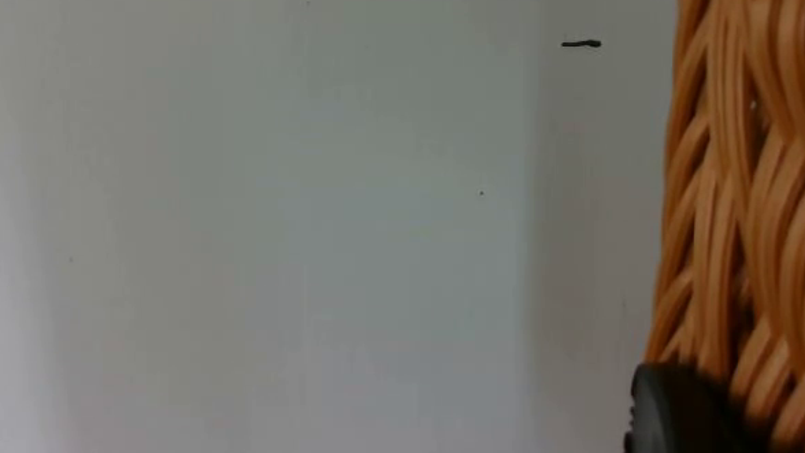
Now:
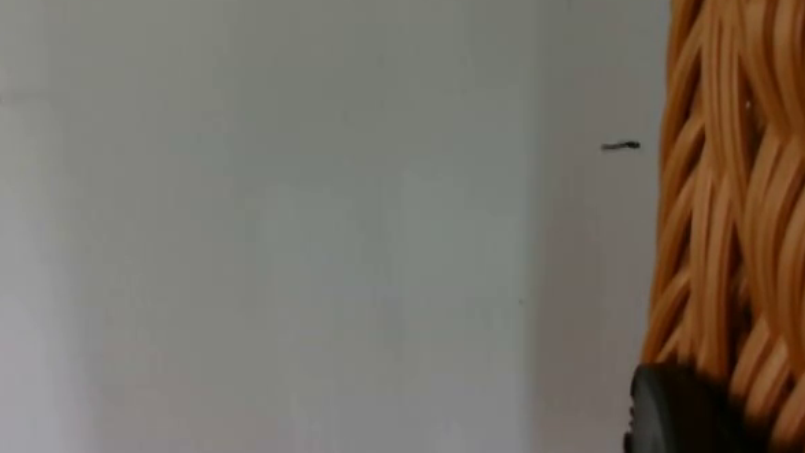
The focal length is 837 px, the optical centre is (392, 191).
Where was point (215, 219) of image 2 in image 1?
[195, 99]
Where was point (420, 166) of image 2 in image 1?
[397, 55]
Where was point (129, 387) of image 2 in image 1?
[112, 262]
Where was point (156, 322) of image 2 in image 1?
[138, 199]
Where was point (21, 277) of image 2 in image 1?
[4, 148]
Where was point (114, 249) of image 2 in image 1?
[95, 125]
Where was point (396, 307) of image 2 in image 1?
[373, 195]
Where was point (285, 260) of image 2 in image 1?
[264, 144]
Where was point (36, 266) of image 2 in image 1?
[19, 138]
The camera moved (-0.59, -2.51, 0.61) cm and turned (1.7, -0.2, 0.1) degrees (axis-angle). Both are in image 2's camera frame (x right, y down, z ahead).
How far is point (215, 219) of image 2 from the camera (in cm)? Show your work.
Same point in image 1: (195, 99)
Lens distortion: small
Without the rotation = (195, 99) rotated by (-1.7, 0.2, -0.1) degrees = (198, 124)
Parallax in y = 124 - 219 = -95 px
Pixels from centre = 124 - 191 = -67 px
Depth = (focal length × move down - pixels from centre × move ahead) / parallax = (837 × (-2.51) - (-67) × 0.61) / (-95) = (-2100.87 - (-40.87)) / (-95) = -2060 / (-95) = 21.7 cm
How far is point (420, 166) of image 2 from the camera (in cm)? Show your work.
Same point in image 1: (397, 55)
Lens distortion: small
Without the rotation = (397, 55) rotated by (-1.7, 0.2, -0.1) degrees = (400, 80)
Parallax in y = 80 - 166 = -86 px
Pixels from centre = 80 - 191 = -111 px
Depth = (focal length × move down - pixels from centre × move ahead) / parallax = (837 × (-2.51) - (-111) × 0.61) / (-86) = (-2100.87 - (-67.71)) / (-86) = -2033.16 / (-86) = 23.6 cm
